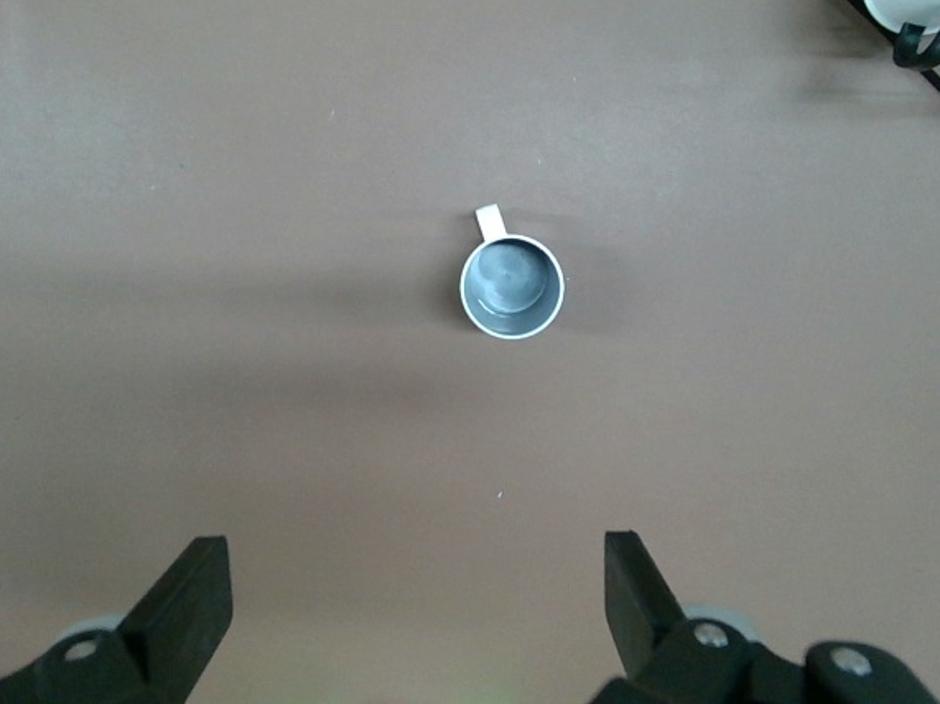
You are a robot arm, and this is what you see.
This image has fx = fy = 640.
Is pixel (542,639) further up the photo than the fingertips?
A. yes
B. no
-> B.
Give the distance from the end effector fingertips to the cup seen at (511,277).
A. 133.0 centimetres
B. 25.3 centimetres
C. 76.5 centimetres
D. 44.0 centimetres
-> D.
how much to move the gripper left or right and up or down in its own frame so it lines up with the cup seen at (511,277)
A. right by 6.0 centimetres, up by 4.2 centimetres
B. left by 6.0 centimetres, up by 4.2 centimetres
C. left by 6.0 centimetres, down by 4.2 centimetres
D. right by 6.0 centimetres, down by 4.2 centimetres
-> A.
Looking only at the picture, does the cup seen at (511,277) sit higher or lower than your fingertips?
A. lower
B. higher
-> B.
